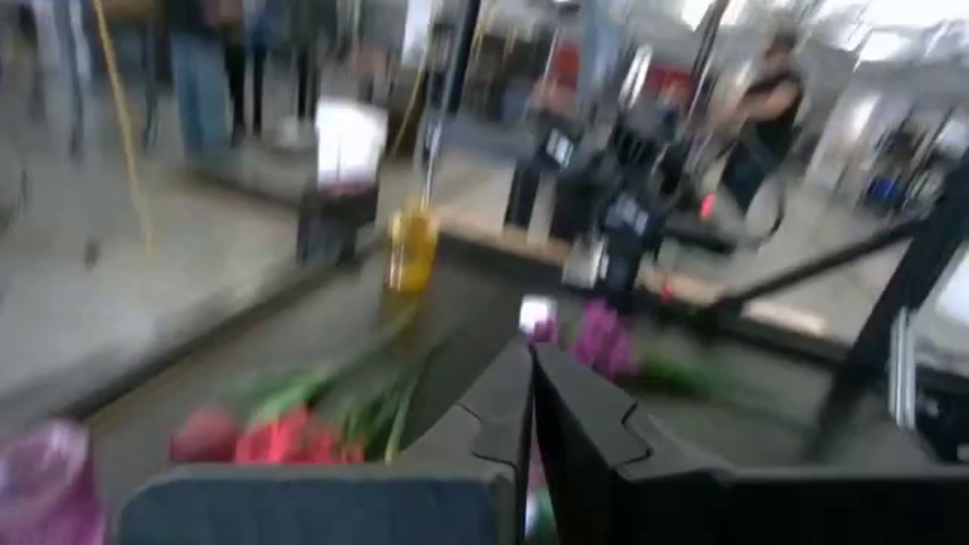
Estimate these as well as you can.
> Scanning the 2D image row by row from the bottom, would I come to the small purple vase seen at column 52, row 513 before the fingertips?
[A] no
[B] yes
B
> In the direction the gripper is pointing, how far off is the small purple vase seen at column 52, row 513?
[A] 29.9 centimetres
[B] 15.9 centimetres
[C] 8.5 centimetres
C
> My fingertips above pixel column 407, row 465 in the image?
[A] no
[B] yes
B
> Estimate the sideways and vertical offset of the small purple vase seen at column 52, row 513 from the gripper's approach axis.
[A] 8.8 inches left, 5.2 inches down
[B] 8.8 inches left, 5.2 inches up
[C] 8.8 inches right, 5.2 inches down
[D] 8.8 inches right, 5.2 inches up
A
